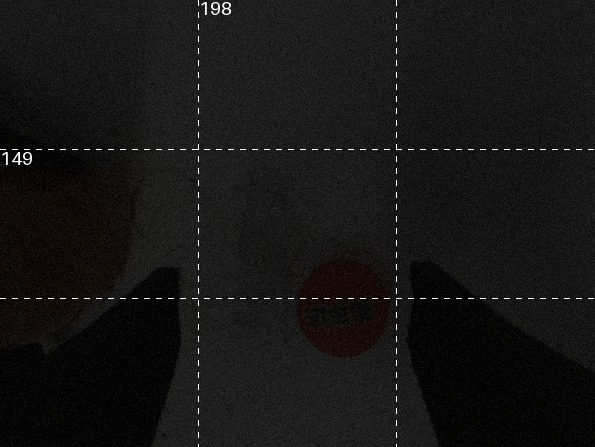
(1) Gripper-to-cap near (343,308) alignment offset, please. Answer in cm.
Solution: Slide 1.5 centimetres to the right and 1.2 centimetres down.
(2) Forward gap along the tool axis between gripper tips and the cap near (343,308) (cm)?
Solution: Around 1.3 centimetres forward.
